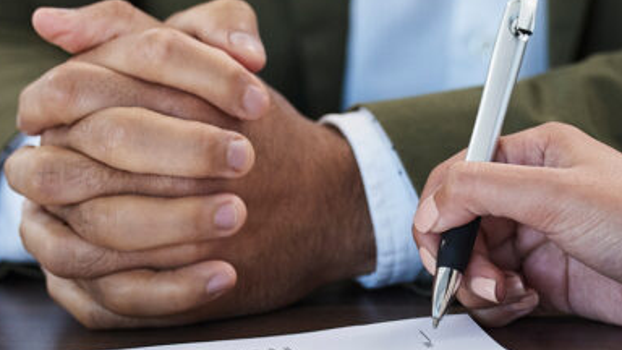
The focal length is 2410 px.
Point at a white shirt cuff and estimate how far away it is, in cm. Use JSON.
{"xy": [383, 198], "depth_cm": 101.6}
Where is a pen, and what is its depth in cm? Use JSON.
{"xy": [486, 140], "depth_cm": 94.6}
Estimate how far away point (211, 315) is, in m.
0.965
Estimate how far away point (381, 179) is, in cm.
102.4
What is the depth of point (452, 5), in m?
1.358
